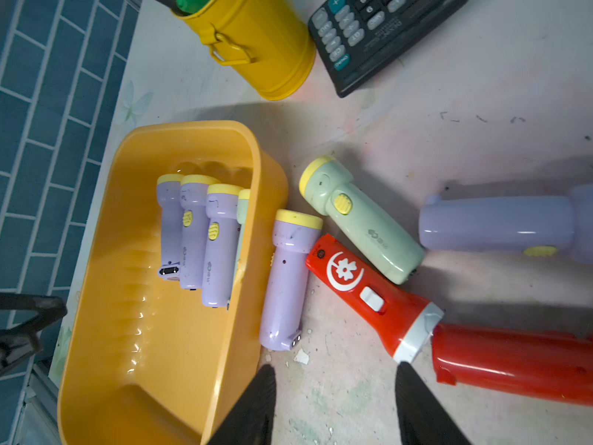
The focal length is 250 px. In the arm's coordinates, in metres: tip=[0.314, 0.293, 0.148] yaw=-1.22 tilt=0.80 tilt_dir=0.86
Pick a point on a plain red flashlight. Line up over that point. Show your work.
Plain red flashlight: pixel (547, 362)
Going straight down, the gripper lands at: (388, 335)
Gap right in the image ~ 0.091 m
Gap up in the image ~ -0.009 m
Image right, in the arm's axes = (cos(yaw), sin(yaw)) = (cos(-1.22), sin(-1.22)) = (0.344, -0.939)
Image up, in the arm's axes = (-sin(yaw), cos(yaw)) = (0.939, 0.344)
Move = gap right * image right + gap up * image up = 0.091 * (0.344, -0.939) + (-0.009) * (0.939, 0.344) = (0.023, -0.089) m
Goal = tip + move = (0.314, 0.293) + (0.023, -0.089) = (0.337, 0.204) m
Length of the move = sqrt(0.023**2 + (-0.089)**2) = 0.092 m
Lined up before moving (within 0.02 m)? 0.092 >= 0.02, so no
